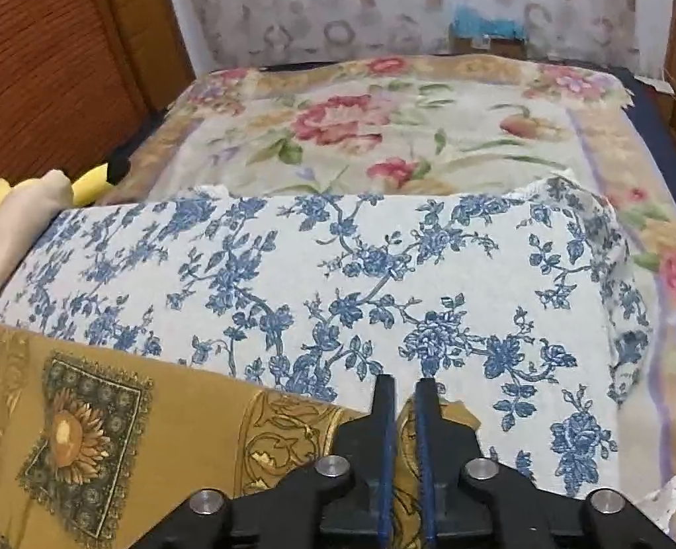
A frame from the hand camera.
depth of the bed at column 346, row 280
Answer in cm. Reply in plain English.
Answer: I'd say 22.8cm.
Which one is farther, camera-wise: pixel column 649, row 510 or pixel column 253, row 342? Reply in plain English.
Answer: Pixel column 649, row 510 lies farther out.
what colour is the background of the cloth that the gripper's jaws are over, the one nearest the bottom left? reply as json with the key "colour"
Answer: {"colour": "mustard yellow"}
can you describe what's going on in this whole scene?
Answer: a dark gripper is reaching over some patterned fabrics, with a bed covered in a flowery blanket behind them. someone's hand is at the left edge by a yellow and black object. there's a pale patterned curtain or wall covering at the back.
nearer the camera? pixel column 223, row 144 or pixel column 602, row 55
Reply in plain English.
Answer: Pixel column 223, row 144, by the look of it.
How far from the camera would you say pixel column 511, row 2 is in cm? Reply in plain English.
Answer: 137.6cm or so.
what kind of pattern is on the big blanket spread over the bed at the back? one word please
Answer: floral
